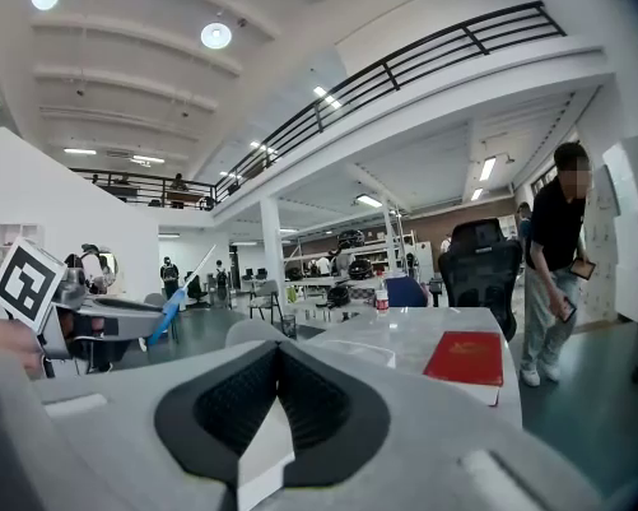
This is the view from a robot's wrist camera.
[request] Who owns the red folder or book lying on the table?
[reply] Can't tell from the photo
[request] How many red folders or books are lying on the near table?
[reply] One
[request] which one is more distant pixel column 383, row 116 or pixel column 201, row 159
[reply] pixel column 201, row 159
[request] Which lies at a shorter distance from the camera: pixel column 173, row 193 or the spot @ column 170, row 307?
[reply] the spot @ column 170, row 307
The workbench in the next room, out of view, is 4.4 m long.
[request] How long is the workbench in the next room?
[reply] 4.4 m
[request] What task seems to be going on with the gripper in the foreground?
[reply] Possibly handling a white, paper-like piece
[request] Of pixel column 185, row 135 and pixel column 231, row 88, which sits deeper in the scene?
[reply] pixel column 185, row 135
